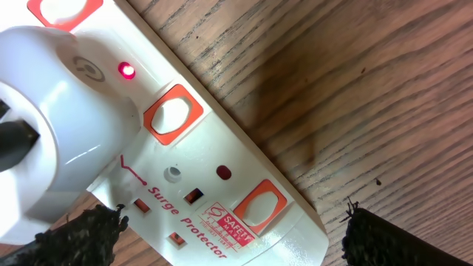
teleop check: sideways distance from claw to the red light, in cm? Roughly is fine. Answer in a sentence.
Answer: Measured left/right from the fingertips, the red light sits 4 centimetres to the left.
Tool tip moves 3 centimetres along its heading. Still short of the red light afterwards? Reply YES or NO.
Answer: NO
